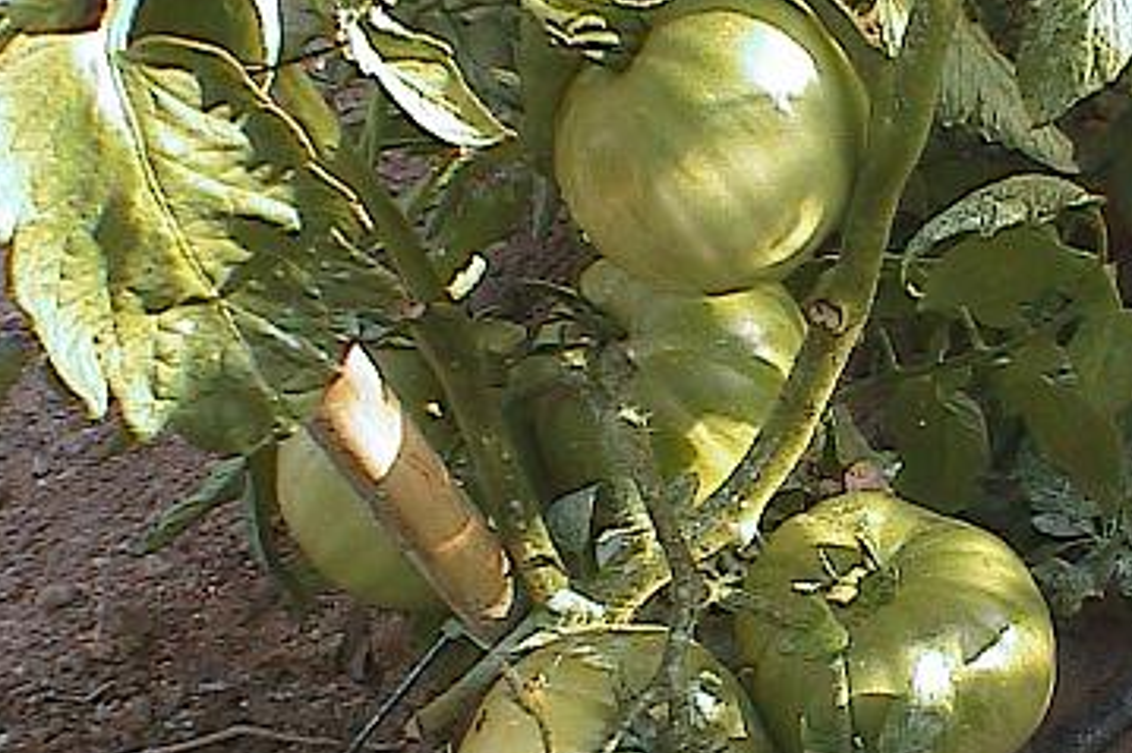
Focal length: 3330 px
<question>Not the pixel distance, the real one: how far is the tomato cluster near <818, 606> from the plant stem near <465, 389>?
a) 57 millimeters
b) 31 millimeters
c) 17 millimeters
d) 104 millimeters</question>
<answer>d)</answer>
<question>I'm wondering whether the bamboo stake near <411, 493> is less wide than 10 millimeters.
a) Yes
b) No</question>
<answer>b)</answer>
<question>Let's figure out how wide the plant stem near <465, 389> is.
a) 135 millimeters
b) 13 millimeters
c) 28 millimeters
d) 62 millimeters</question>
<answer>b)</answer>
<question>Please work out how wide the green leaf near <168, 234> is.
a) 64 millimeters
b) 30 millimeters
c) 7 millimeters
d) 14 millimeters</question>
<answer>a)</answer>
